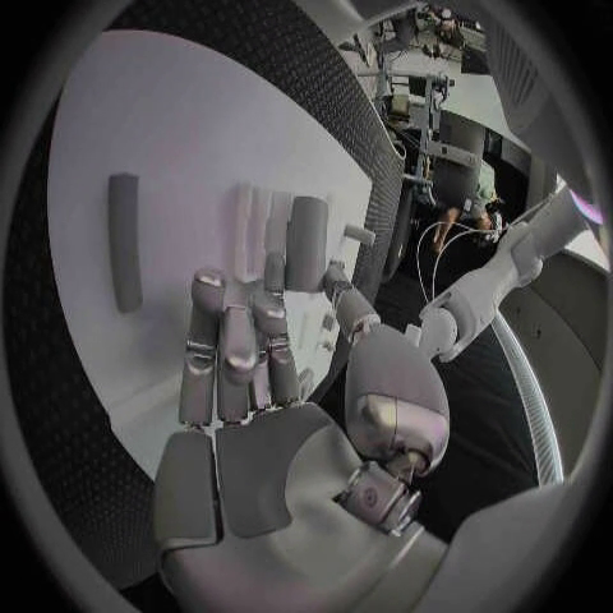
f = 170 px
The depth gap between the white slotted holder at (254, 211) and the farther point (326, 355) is two hundred fifty-eight millimetres.
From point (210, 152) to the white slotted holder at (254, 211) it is forty-two millimetres.
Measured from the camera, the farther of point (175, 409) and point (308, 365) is point (308, 365).
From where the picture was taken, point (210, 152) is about seventy-six millimetres away.
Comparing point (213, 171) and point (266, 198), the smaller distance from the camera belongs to point (213, 171).
